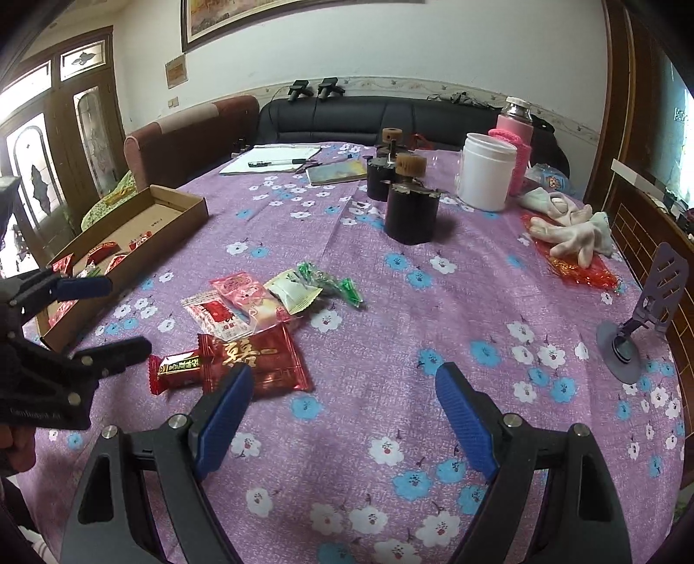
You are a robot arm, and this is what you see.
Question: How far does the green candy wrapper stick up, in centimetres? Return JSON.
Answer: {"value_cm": 1.8}

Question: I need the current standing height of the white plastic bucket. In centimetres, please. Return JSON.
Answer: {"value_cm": 10.2}

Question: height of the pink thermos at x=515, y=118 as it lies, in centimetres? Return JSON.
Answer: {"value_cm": 17.8}

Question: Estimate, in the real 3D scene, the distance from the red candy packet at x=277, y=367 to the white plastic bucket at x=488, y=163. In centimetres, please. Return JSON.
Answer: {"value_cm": 36.0}

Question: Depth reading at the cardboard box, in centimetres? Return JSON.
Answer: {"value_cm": 36.0}

